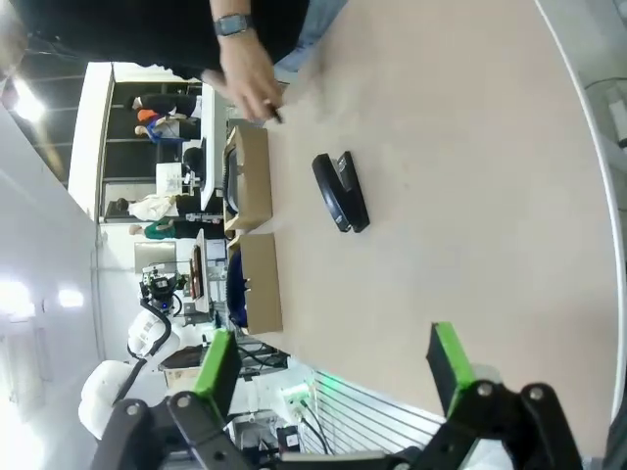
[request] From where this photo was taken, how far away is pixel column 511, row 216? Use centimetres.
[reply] 26.7
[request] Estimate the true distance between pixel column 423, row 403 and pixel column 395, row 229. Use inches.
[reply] 8.5
